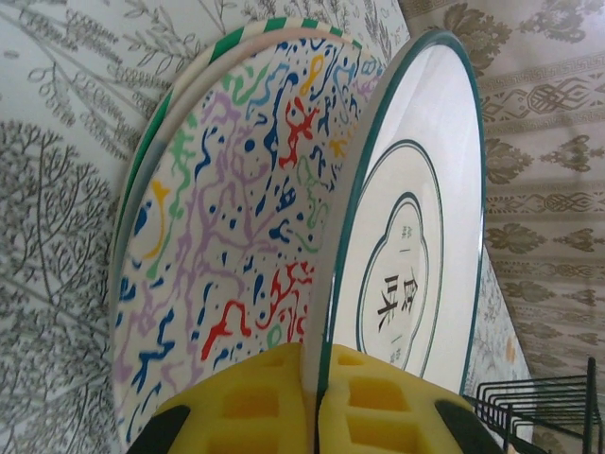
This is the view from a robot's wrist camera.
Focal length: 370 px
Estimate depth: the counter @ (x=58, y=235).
about 10.9 centimeters
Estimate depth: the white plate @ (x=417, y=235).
about 17.7 centimeters
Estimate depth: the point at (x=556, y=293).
about 54.9 centimeters
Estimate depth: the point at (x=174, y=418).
about 6.0 centimeters
